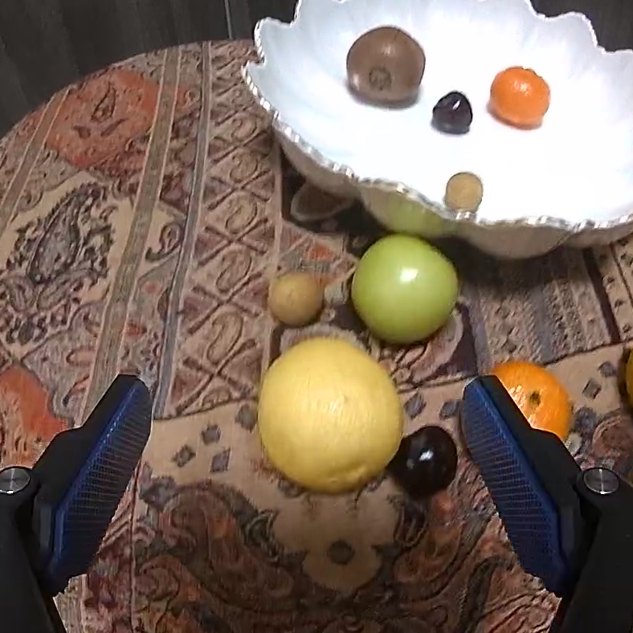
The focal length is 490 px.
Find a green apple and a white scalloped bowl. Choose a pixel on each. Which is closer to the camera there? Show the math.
Green apple: at (405, 287), depth ≈ 20.7 cm
White scalloped bowl: at (594, 181), depth ≈ 28.4 cm
Compare the depths: 20.7 < 28.4
Closer to the camera: green apple
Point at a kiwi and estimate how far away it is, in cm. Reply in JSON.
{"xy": [385, 66], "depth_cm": 31.1}
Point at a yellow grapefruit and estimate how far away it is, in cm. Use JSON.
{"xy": [330, 415], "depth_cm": 15.9}
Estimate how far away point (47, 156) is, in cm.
32.7
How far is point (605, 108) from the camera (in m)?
0.30
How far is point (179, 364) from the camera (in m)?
0.22
